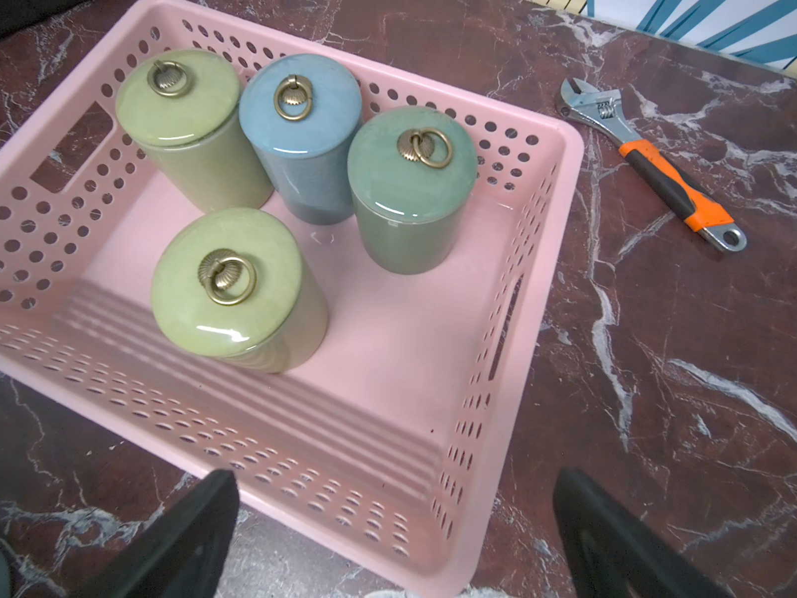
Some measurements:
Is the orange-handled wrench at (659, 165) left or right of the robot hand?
The orange-handled wrench at (659, 165)? right.

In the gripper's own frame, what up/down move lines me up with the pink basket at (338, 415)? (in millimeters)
You'd move 91 mm down.

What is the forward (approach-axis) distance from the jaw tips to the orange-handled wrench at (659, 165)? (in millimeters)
The orange-handled wrench at (659, 165) is 246 mm ahead.

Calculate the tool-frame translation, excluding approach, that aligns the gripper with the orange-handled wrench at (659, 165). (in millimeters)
Shift 228 mm right and 51 mm up.

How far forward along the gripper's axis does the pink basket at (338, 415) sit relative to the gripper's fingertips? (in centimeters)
The pink basket at (338, 415): 12 cm.

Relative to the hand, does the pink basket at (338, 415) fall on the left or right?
For the pink basket at (338, 415), it's left.

